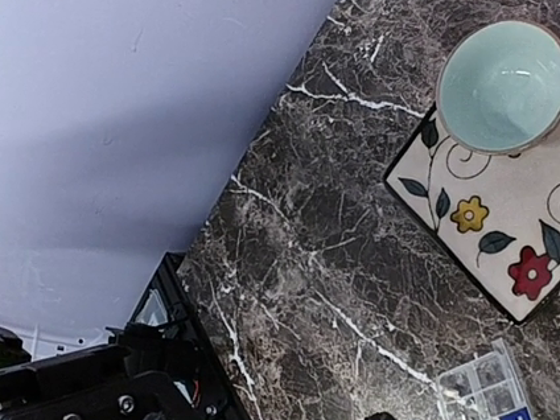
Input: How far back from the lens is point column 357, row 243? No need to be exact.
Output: 48 cm
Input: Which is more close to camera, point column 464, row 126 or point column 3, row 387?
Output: point column 3, row 387
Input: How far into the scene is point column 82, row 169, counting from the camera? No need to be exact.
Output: 62 cm
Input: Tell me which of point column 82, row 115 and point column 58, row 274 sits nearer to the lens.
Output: point column 82, row 115
